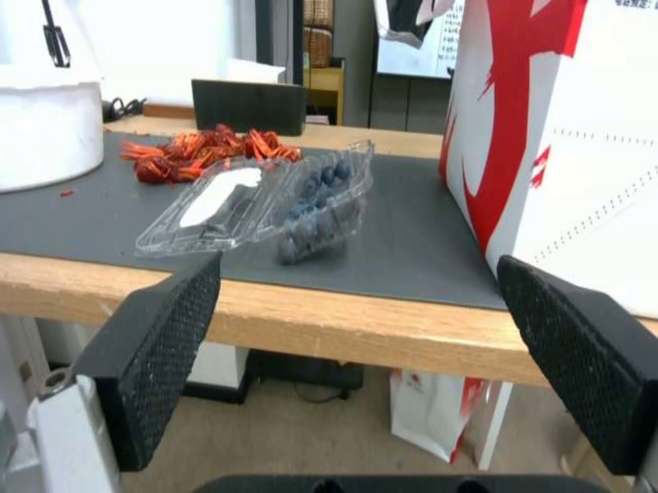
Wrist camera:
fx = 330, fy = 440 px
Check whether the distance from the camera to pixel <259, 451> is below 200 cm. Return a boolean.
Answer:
True
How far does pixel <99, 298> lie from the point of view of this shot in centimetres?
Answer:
Somewhere near 24.4 cm.
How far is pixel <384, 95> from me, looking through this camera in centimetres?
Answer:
256.3 cm or so.
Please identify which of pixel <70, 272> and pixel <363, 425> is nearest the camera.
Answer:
Pixel <70, 272>.
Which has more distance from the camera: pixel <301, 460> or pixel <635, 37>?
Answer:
That would be pixel <301, 460>.
